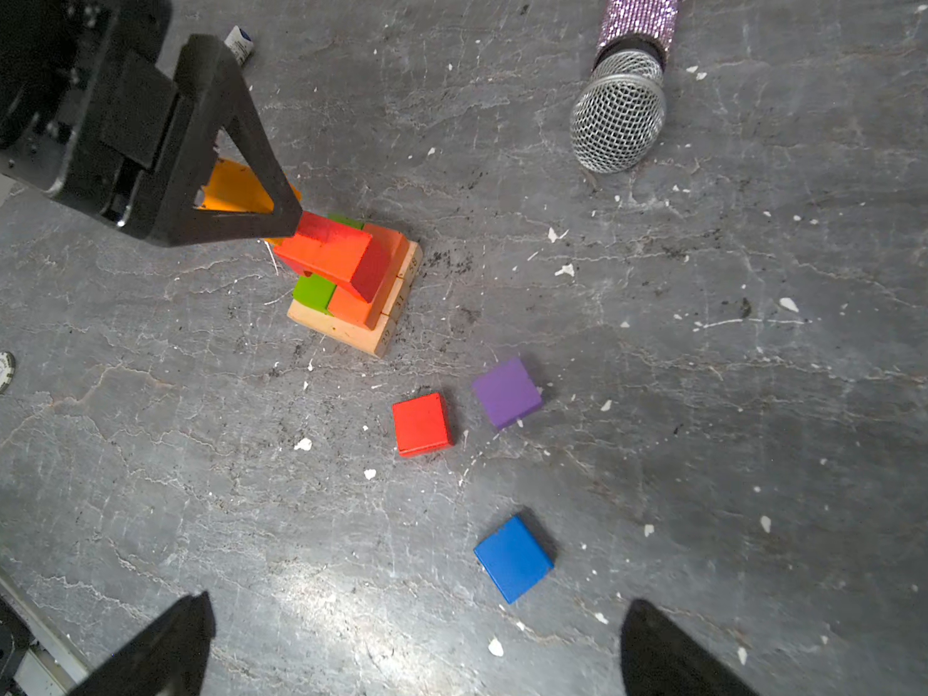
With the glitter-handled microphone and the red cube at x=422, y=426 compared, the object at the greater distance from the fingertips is the glitter-handled microphone.
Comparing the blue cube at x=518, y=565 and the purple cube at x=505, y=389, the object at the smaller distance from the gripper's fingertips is the blue cube.
